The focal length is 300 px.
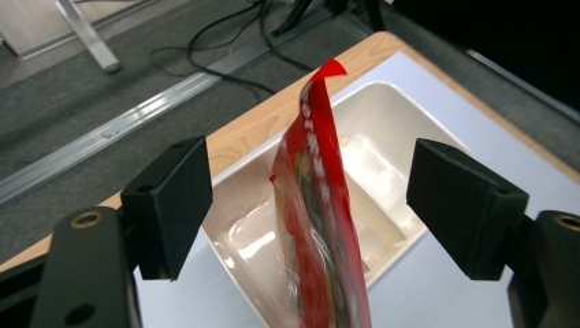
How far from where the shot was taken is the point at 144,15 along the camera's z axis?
138.4 cm

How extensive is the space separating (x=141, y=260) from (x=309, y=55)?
1.36 meters

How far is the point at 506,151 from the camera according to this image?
0.39 metres

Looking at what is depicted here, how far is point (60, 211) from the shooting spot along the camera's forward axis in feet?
3.10

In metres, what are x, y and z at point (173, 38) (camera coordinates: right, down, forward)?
(-0.527, -0.564, 1.328)

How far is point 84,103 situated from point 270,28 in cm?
85.4

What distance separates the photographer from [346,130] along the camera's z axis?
0.36 meters

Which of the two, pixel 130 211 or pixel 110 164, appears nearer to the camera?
pixel 130 211

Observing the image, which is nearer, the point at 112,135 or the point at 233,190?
the point at 233,190

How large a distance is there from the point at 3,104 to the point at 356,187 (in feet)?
4.68

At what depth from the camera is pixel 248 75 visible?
1253mm

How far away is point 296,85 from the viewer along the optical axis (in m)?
0.44

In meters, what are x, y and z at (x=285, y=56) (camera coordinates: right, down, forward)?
(-0.022, -0.477, 1.314)

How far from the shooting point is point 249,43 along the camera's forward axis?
1.35 meters

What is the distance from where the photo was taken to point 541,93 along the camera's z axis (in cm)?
125.7

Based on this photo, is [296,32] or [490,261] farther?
[296,32]

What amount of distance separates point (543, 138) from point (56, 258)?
157.3 centimetres
